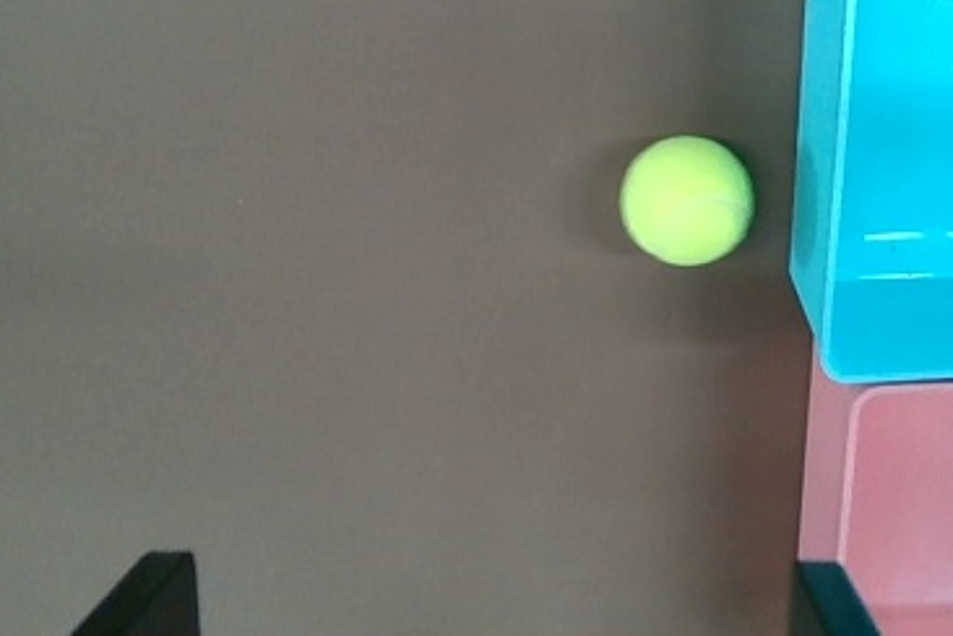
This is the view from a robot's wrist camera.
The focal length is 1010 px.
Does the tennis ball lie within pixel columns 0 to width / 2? no
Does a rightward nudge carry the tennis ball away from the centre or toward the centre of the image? away from the centre
